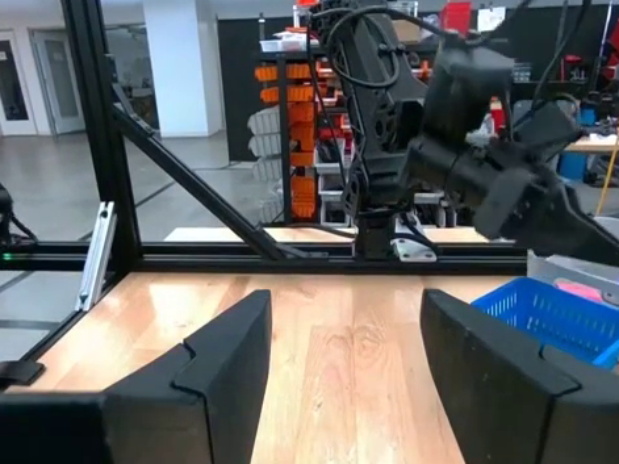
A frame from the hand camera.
[request] Camera-to-spot at pixel <346, 337> range? [centimetres] Answer in JSON.
[reply] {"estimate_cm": 45.1}
[request] I need to know: is the spot at pixel <150, 40> nearer the camera than the spot at pixel <200, 262> is? Answer in JSON.
[reply] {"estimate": false}
[request] Straight-line distance, the spot at pixel <346, 337> to the spot at pixel <493, 300>? [centimetres] Answer in JSON.
[reply] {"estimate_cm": 15.3}
